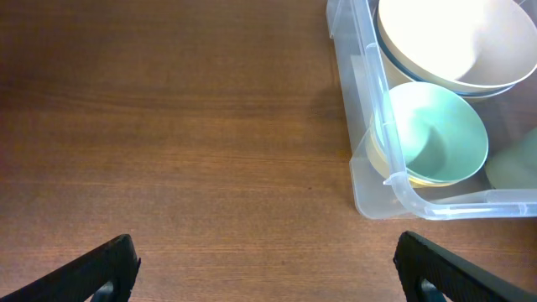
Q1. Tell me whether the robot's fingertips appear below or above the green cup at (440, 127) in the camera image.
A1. below

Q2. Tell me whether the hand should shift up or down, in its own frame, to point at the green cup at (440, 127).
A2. down

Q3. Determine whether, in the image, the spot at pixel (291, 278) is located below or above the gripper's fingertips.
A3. below

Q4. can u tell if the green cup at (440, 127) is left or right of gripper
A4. right

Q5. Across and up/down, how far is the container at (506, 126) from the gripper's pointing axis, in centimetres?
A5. 33.4 cm to the right, 6.2 cm down

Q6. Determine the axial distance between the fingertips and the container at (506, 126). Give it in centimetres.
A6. 28.6 cm

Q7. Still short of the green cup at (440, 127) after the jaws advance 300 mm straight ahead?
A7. no

